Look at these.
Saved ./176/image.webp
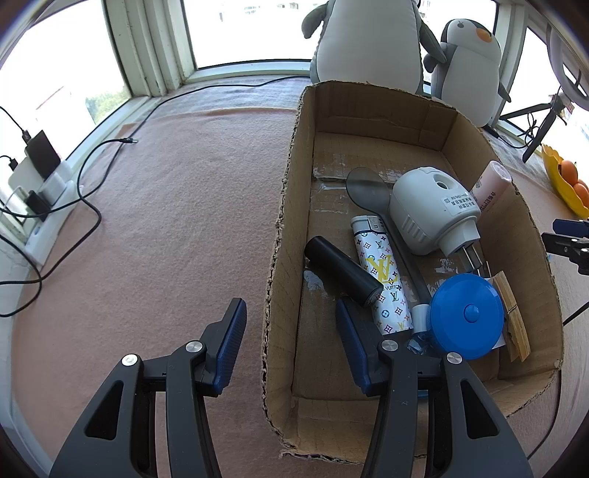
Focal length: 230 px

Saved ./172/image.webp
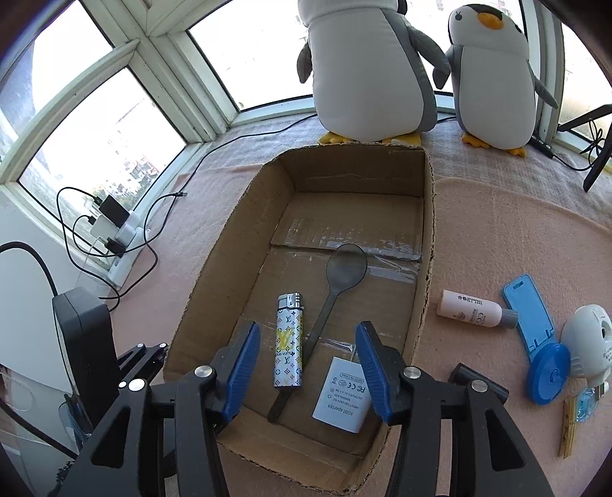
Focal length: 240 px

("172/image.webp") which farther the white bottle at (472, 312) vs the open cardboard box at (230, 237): The open cardboard box.
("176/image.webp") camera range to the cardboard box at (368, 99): 18.5 centimetres.
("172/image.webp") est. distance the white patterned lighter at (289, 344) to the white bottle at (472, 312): 14.4 centimetres.
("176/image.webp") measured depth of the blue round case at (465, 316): 8.8 centimetres.
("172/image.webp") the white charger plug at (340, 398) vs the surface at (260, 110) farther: The surface at (260, 110).
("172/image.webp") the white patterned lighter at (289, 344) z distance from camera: 18.0 centimetres.
